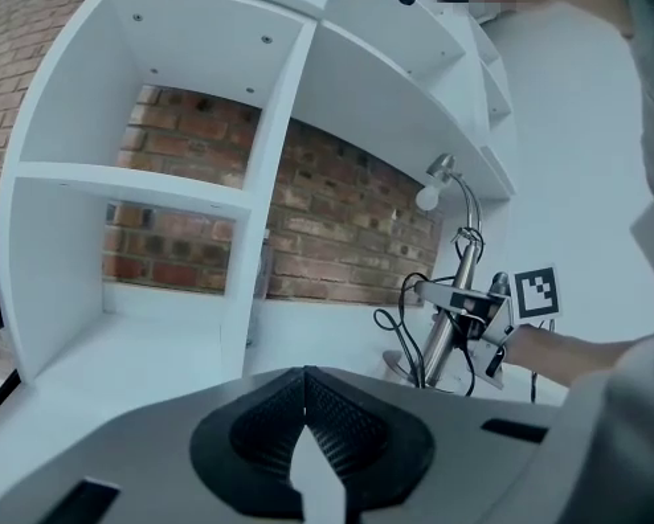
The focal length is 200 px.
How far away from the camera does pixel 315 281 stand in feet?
1.795

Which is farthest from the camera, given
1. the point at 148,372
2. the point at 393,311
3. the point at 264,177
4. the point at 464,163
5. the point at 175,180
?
the point at 393,311

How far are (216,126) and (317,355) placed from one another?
55.5 cm

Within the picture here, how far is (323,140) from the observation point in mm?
487

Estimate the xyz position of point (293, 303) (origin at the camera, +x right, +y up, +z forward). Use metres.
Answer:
(-0.077, -0.098, 0.456)

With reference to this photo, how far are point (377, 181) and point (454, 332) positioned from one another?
489 millimetres

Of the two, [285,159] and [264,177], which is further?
[285,159]

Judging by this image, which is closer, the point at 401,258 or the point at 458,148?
the point at 458,148

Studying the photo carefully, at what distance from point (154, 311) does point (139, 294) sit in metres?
0.043

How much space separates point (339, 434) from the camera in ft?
0.226

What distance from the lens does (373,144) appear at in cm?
44.8

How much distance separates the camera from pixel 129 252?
30.3 centimetres

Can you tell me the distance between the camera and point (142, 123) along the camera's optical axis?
0.268m

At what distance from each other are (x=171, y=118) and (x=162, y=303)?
0.393m

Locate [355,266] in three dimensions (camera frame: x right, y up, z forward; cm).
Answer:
(8.6, -1.4, 60.6)

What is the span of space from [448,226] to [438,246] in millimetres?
79

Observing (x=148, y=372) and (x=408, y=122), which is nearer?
(x=148, y=372)

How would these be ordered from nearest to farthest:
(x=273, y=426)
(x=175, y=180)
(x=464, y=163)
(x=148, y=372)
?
(x=273, y=426) → (x=175, y=180) → (x=148, y=372) → (x=464, y=163)

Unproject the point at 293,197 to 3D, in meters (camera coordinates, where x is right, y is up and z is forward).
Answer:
(-0.081, 0.159, 0.477)

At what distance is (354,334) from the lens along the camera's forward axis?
19.98 inches

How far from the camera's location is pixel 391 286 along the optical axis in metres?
0.701

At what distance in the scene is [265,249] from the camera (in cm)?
33.2

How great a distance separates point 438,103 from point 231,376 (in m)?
0.491
